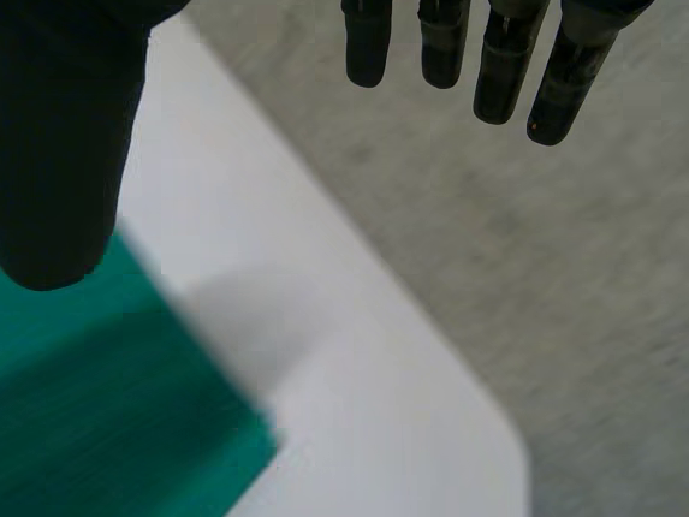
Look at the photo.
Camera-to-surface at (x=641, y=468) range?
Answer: 60.1 cm
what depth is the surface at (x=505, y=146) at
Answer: 55.9 cm
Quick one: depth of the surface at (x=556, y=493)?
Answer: 64.7 cm
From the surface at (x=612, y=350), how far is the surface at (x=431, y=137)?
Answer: 34.5 cm
